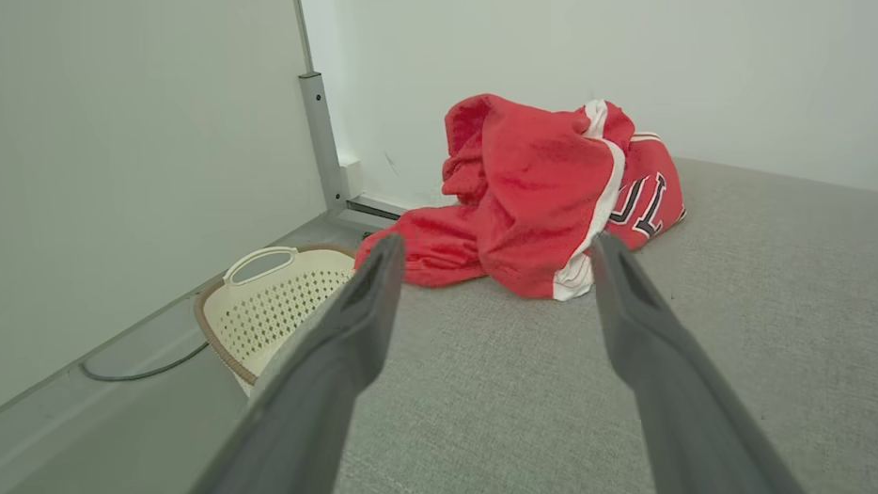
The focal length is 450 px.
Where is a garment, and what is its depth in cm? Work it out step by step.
Position in the image: (538, 192)
Edges: (517, 296), (529, 106)
Apparent size = √((529 - 517)² + (296 - 106)²) = 190 px
True size ≈ 14.4 cm
Depth = focal length × true size / apparent size = 450 × 14.4 / 190 = 34.1 cm
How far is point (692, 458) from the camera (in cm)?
6.3
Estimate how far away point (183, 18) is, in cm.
67.2
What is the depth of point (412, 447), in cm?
25.4
